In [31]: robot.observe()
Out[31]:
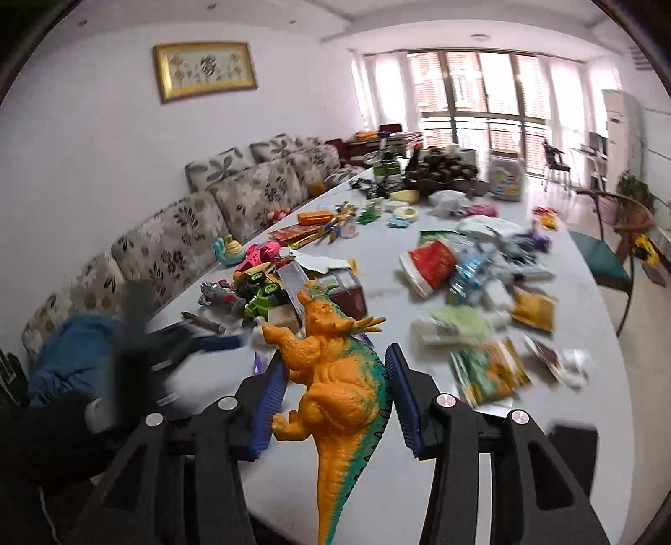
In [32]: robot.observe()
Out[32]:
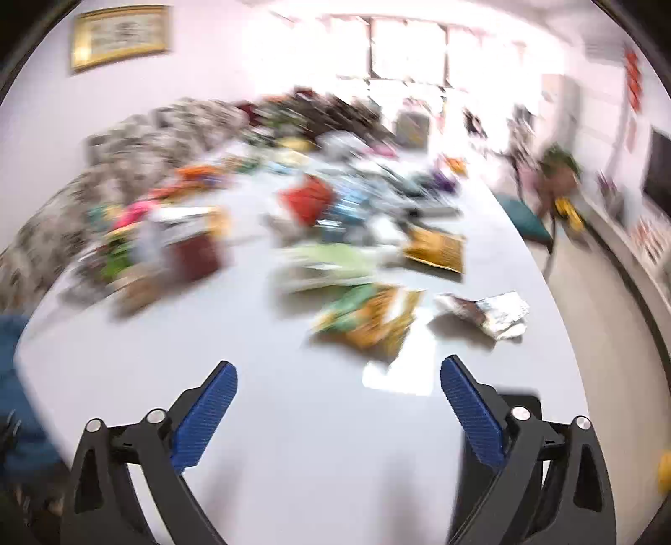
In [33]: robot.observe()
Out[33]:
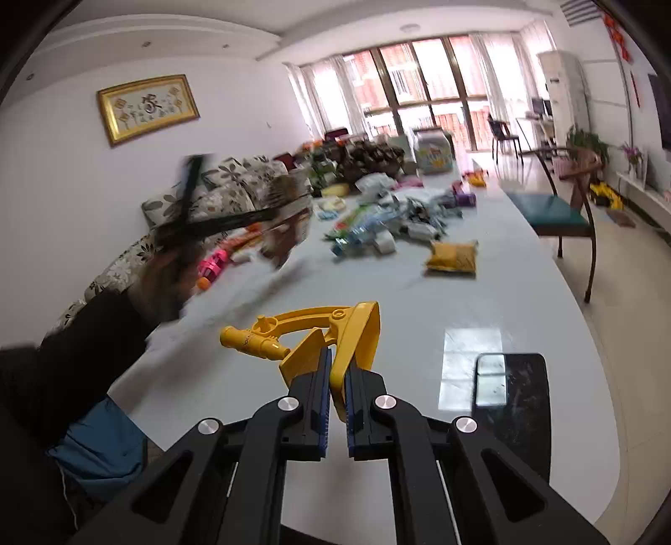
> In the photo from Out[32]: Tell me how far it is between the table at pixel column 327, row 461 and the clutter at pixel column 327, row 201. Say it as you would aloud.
Twenty-five centimetres.
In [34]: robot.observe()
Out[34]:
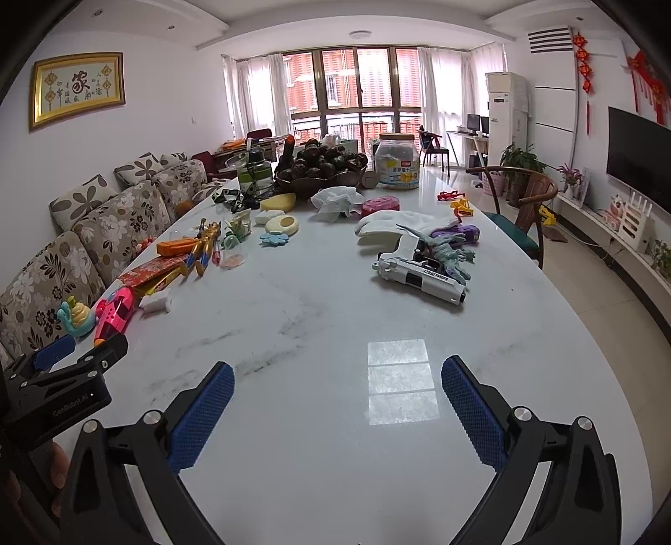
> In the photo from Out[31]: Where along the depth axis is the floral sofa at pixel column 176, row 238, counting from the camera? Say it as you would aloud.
One hundred twenty-seven centimetres.
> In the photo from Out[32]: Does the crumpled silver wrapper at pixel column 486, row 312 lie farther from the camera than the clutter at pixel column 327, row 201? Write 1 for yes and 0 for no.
0
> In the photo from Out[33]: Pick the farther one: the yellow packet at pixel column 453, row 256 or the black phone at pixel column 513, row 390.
The yellow packet.
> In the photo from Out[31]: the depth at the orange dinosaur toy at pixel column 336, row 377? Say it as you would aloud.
Ten centimetres.
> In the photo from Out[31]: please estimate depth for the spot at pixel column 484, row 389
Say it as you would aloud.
Twenty centimetres.
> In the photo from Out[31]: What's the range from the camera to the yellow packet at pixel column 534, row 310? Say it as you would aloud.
Twenty-five centimetres.
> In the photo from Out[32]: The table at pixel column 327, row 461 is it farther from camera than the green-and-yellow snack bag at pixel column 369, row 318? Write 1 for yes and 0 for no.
0
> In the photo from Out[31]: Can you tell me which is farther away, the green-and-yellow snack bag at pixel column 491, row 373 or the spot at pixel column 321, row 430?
The green-and-yellow snack bag at pixel column 491, row 373.
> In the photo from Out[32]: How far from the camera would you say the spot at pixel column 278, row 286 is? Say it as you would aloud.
Twenty-three centimetres.
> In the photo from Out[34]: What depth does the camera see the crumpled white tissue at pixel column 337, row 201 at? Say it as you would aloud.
Forty-five centimetres.
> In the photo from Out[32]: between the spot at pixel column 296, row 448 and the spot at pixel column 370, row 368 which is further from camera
The spot at pixel column 370, row 368.
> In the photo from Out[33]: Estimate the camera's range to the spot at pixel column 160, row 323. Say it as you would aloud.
Twenty-seven centimetres.
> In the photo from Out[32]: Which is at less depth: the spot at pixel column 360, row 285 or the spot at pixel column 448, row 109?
The spot at pixel column 360, row 285.
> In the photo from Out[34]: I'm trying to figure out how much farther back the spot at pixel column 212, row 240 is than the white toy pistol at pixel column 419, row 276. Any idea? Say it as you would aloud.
Fifteen centimetres.
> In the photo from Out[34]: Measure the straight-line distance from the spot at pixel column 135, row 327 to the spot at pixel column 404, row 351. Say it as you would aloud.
Thirty-five centimetres.
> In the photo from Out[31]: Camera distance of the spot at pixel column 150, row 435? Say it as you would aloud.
Five centimetres.
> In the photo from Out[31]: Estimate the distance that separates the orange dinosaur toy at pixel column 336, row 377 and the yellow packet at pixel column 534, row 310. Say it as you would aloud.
Twenty-nine centimetres.
